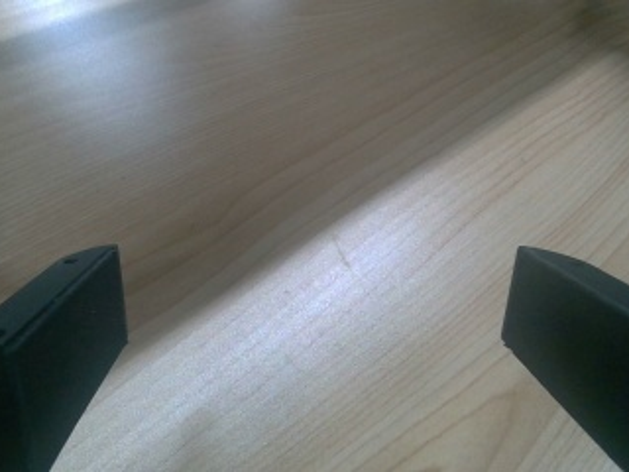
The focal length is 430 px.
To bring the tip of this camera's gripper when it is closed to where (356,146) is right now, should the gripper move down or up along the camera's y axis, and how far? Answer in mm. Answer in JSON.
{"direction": "up", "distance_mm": 52}

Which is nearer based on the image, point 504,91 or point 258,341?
point 258,341

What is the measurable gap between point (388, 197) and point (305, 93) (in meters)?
0.083

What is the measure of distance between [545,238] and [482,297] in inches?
1.79

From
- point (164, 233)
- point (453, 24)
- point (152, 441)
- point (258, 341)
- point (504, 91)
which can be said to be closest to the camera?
point (152, 441)

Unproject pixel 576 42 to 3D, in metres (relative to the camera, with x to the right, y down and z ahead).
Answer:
(0.169, -0.125, 0.290)

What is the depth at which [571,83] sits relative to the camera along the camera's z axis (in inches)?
10.30

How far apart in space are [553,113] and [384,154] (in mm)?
104

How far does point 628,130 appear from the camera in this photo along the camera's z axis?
239 millimetres

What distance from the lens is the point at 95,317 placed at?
0.254 feet

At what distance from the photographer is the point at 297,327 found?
156 millimetres

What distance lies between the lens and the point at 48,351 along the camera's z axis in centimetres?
6.2

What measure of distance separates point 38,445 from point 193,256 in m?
0.113

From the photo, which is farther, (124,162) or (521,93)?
(521,93)

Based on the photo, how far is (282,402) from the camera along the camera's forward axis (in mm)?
140

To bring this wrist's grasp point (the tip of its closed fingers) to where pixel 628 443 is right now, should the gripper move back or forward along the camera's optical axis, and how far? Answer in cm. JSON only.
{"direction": "back", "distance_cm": 4.4}

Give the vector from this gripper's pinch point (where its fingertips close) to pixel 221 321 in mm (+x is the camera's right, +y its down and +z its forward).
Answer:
(-34, 24, 41)

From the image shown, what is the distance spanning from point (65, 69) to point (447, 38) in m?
0.237

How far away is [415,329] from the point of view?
160mm

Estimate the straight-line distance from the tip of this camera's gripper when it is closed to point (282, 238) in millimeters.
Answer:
66

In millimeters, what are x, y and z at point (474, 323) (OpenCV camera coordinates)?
(59, 33, 164)

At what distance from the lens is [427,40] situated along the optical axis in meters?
0.281

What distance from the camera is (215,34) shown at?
0.268 m

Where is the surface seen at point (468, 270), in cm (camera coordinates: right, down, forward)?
(6.2, 1.4, 17.8)

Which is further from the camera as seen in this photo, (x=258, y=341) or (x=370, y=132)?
(x=370, y=132)

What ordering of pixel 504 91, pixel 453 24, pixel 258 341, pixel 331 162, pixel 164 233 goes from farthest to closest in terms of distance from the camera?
pixel 453 24 → pixel 504 91 → pixel 331 162 → pixel 164 233 → pixel 258 341

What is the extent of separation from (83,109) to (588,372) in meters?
0.238
